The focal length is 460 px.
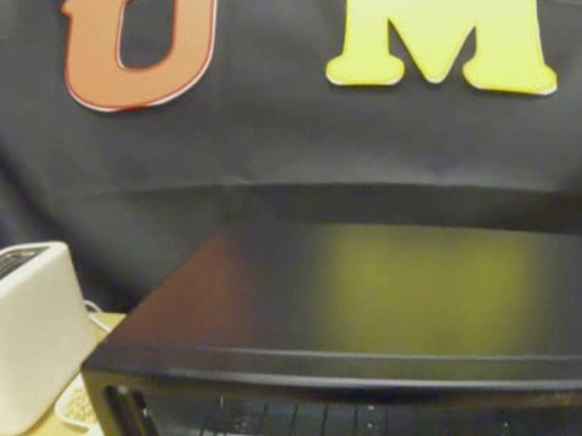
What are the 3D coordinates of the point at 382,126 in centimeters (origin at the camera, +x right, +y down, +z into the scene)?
(12.9, -15.9, 65.3)

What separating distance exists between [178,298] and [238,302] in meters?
0.039

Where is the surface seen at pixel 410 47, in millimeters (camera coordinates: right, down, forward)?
(164, -301, 622)

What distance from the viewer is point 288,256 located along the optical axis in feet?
1.073

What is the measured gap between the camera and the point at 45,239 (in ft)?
2.563

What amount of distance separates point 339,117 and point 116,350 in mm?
538

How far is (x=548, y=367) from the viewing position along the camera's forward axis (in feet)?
0.539

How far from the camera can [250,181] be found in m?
0.702

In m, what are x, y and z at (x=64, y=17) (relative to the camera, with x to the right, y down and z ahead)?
(-0.434, -0.455, 0.689)

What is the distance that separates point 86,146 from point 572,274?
2.440 feet

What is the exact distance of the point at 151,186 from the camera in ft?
2.391

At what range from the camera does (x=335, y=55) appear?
2.108 ft

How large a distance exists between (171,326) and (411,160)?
0.516 metres

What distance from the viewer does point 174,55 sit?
679 millimetres

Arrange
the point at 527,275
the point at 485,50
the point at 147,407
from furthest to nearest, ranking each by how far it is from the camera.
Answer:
1. the point at 485,50
2. the point at 527,275
3. the point at 147,407

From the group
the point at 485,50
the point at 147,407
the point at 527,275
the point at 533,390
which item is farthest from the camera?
the point at 485,50

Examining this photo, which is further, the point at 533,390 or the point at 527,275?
the point at 527,275

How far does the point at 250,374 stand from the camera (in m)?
0.182

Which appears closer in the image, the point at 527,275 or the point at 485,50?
the point at 527,275

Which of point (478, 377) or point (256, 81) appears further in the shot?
point (256, 81)

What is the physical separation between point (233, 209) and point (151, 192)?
0.477 feet

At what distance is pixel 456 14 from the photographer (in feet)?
1.950

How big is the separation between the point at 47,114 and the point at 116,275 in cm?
37.1
